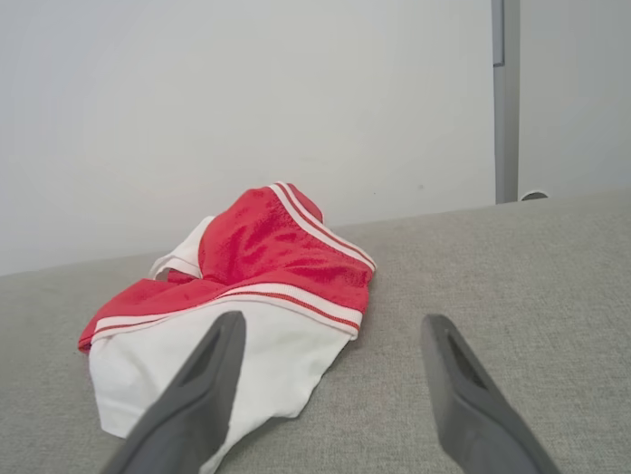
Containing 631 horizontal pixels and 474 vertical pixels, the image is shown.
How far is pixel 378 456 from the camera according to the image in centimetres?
20.3

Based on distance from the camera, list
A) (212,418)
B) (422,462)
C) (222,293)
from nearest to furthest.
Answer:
(212,418) < (422,462) < (222,293)

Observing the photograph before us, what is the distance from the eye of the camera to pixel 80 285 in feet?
1.466

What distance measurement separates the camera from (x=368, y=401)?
0.230m

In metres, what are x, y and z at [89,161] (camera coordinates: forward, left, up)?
(0.649, 0.325, 0.108)

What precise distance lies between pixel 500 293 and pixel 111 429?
245 mm

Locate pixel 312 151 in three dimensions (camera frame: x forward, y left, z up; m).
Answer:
(0.610, 0.004, 0.115)

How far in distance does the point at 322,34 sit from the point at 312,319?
1.352 ft

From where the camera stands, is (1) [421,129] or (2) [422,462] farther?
(1) [421,129]

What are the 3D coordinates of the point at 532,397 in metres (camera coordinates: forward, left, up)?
(0.213, -0.106, -0.078)

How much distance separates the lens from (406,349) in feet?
0.845

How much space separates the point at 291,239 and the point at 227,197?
365 mm

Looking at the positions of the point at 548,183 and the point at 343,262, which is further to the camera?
the point at 548,183

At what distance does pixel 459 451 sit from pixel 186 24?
0.589m

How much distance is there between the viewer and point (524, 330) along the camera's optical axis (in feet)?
0.832

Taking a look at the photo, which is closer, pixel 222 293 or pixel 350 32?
pixel 222 293

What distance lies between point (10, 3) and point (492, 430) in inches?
28.10

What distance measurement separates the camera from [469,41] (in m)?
0.531

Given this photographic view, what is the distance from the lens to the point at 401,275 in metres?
0.327

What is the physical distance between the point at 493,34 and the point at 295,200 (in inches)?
14.49

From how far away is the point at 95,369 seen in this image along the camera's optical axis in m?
0.252

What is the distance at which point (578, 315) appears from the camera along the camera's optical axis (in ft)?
0.839

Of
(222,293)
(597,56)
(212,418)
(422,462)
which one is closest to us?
(212,418)
